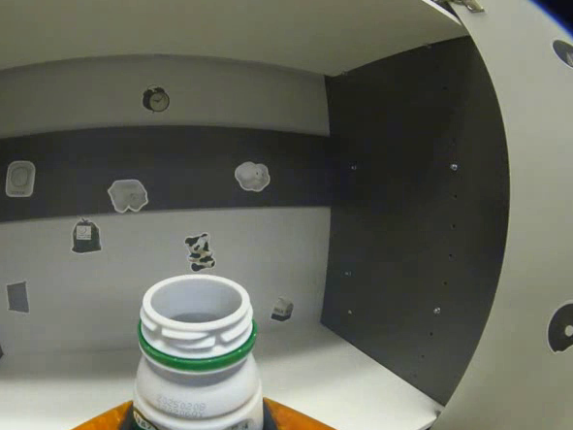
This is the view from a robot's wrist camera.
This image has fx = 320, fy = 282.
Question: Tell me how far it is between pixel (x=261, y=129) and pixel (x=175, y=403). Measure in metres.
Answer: Around 0.389 meters.

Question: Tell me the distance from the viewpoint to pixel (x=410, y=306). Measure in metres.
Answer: Depth: 0.326 meters.

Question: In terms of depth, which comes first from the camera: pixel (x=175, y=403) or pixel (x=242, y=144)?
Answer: Pixel (x=175, y=403) is the nearer one.

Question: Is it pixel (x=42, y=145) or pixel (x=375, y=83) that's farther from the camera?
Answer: It's pixel (x=375, y=83).

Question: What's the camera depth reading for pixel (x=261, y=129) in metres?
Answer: Pixel (x=261, y=129) sits about 0.409 meters away.

